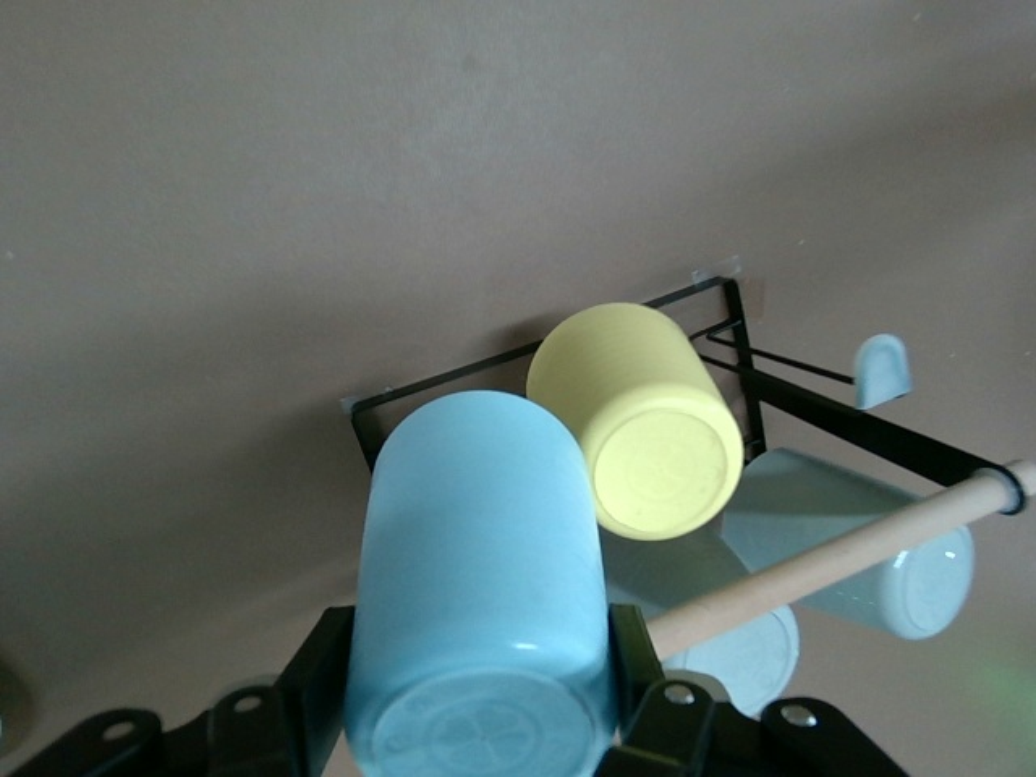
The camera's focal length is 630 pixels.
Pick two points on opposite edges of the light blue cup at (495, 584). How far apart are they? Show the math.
Physical size ≈ 5.7 cm
Edge pixels: (360, 584), (602, 584)
Size in the image = 602 − 360 = 242 px
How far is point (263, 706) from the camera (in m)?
0.11
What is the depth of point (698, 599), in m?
0.22
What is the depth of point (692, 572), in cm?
25.0
